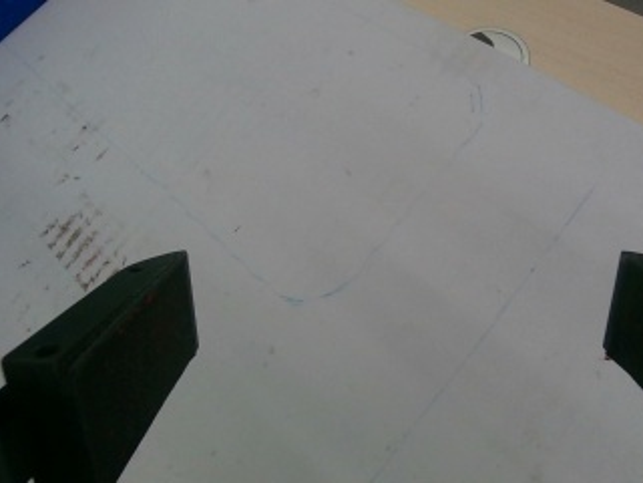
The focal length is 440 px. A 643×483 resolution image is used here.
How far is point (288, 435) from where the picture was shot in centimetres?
21.9

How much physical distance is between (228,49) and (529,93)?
0.694ft

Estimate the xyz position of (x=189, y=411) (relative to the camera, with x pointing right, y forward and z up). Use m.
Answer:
(-0.069, 0.237, -0.090)

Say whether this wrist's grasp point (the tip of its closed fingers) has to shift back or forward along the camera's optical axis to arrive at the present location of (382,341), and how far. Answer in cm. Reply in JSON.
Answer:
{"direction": "forward", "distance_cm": 11.1}

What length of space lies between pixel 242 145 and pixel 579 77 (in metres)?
0.219

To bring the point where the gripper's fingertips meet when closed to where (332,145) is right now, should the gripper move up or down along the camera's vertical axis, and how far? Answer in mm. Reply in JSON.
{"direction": "up", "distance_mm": 66}

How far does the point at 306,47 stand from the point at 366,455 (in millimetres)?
259

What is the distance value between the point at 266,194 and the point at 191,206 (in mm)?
49

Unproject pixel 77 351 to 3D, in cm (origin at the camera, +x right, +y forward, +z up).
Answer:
(-3.3, 6.3, -1.5)

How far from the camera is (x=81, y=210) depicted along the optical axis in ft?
1.001

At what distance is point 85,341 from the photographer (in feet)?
0.213

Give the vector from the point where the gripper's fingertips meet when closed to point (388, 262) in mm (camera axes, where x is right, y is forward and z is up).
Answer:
(18, 125, -5)

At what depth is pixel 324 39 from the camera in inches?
12.00

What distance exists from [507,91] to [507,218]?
83mm

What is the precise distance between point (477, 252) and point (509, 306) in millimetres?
32

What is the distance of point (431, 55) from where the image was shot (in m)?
0.277

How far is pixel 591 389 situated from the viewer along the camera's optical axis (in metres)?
0.189

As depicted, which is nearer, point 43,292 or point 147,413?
point 147,413

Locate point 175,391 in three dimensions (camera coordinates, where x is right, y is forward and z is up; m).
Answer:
(-0.078, 0.243, -0.081)

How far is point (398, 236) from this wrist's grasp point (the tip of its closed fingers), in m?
0.131

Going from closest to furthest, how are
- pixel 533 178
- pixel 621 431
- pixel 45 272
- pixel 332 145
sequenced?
pixel 621 431
pixel 533 178
pixel 332 145
pixel 45 272

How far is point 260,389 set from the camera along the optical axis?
0.231 metres

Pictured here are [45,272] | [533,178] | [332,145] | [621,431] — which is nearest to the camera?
[621,431]

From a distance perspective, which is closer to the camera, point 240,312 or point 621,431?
point 621,431

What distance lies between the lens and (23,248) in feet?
1.005

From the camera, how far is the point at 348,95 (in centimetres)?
28.3

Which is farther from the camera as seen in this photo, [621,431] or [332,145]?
[332,145]
